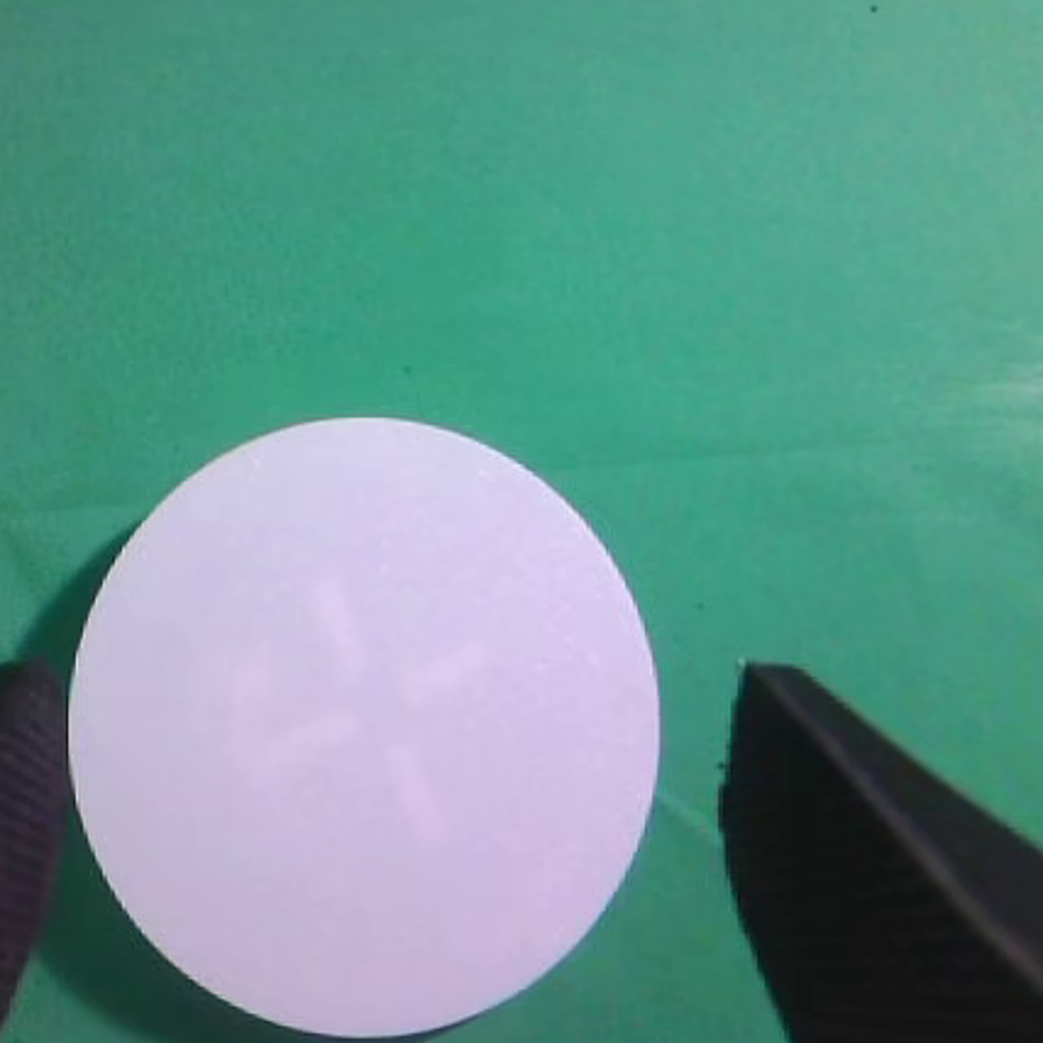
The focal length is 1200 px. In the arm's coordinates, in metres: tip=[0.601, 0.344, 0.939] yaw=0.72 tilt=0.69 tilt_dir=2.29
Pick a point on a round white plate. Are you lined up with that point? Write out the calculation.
Round white plate: pixel (367, 687)
Spot straight below the gripper: (394, 796)
Offset right in the image ≈ -0.006 m
Offset up in the image ≈ 0.021 m
Image right, in the arm's axes = (cos(yaw), sin(yaw)) = (cos(0.72), sin(0.72)) = (0.752, 0.659)
Image up, in the arm's axes = (-sin(yaw), cos(yaw)) = (-0.659, 0.752)
Move = offset right · image right + offset up · image up = -0.006 · (0.752, 0.659) + 0.021 · (-0.659, 0.752) = (-0.018, 0.012) m
Goal = tip + move = (0.601, 0.344) + (-0.018, 0.012) = (0.583, 0.356) m
Distance to move = √((-0.018)² + 0.012²) = 0.022 m
Lined up (within 0.02 m)? 0.022 ≥ 0.02, so no
